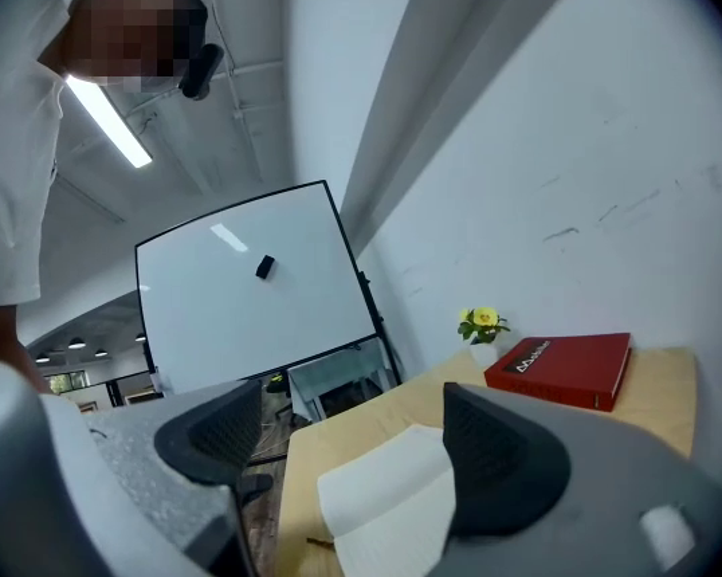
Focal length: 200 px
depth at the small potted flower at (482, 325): 43.0 centimeters
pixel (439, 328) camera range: 78.7 centimeters
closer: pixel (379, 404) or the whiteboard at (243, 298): pixel (379, 404)
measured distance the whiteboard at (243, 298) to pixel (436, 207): 88.8 centimeters
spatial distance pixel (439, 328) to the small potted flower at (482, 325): 36.7 centimeters
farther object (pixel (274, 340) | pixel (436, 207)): pixel (274, 340)
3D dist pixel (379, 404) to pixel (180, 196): 369.8 centimeters
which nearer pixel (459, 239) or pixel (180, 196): pixel (459, 239)
